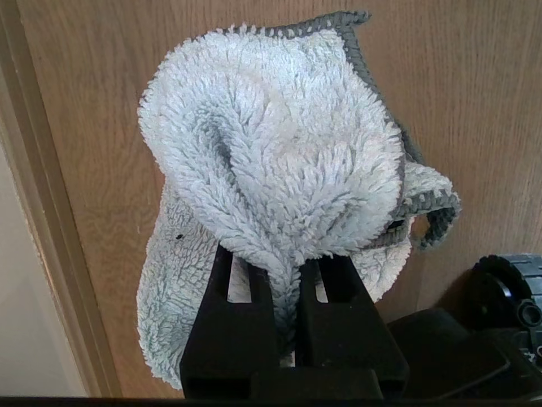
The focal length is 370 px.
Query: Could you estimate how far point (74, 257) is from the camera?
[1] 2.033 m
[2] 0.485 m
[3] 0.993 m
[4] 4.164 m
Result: 2
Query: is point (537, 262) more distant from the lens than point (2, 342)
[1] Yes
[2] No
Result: 1
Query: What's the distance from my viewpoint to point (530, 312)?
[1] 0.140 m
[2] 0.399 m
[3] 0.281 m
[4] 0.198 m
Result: 2
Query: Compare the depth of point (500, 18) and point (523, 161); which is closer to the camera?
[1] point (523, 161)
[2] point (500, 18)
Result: 2
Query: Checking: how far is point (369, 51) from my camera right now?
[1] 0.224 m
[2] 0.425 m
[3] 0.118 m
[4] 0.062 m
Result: 2
